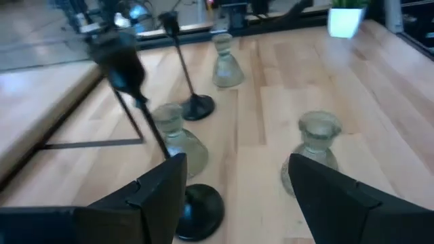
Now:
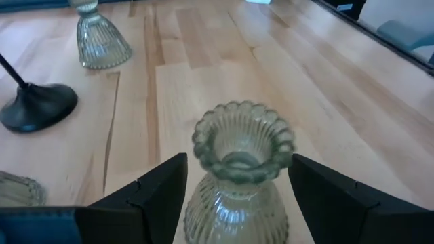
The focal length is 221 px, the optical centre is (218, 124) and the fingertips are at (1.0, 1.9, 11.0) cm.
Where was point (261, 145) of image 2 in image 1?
[328, 131]
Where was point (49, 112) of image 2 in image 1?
[201, 112]
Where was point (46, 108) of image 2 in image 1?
[200, 109]
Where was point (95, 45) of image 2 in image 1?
[224, 72]
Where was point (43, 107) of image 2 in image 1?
[199, 108]
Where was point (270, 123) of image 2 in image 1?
[332, 121]
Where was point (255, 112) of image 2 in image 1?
[326, 116]
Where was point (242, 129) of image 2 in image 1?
[320, 123]
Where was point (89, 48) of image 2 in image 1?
[220, 74]
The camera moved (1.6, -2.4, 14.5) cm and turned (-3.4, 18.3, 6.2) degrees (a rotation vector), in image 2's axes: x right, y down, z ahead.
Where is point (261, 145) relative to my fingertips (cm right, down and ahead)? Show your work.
In image 1: (328, 131)
Lens distortion: small
With the camera's turn undone = (328, 131) rotated by (3.4, -18.3, -6.2) degrees = (249, 111)
Shift in y = 111 - 145 = -34 px
Pixels from centre = 111 - 124 = -13 px
Depth = (focal length · move down - pixels from centre · move ahead) / shift = (221 · (-2.4) - (-13) · 14.5) / (-34) = (-530.4 - (-188.5)) / (-34) = -341.9 / (-34) = 10.1 cm
Right of the camera = (x - centre x) · depth / focal length = (261 - 218) · 10.1 / 221 = 2.0 cm
Down from the camera = (y - centre y) · depth / focal length = (145 - 124) · 10.1 / 221 = 1.0 cm
Offset = (right, down, depth) - fingertips = (2.0, 1.0, 10.1) - (1.0, 1.9, 11.0) = (1.0, -0.9, -0.9) cm
Would closing now pinch that exact spot? maybe
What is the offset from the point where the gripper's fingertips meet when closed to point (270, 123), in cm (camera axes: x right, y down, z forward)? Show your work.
In image 1: (332, 121)
Lens distortion: small, but there's too little parallax to triangulate reliably
Estimated depth ≈ 9.1 cm
Right of the camera = (x - centre x) · depth / focal length = (270 - 218) · 9.1 / 221 = 2.1 cm
Down from the camera = (y - centre y) · depth / focal length = (123 - 124) · 9.1 / 221 = 0.0 cm
Offset = (right, down, depth) - fingertips = (2.1, 0.0, 9.1) - (1.0, 1.9, 11.0) = (1.1, -1.9, -1.9) cm
Would closing now pinch that exact spot? no
